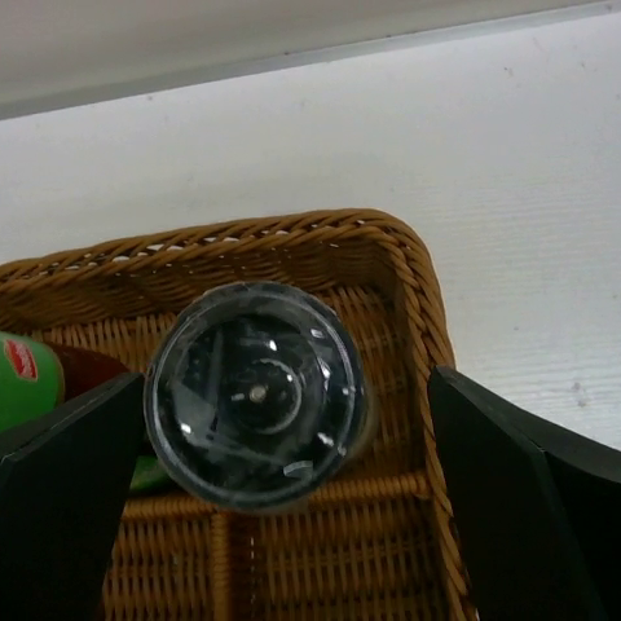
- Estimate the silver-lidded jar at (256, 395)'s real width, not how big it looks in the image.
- Approximately 0.062 m
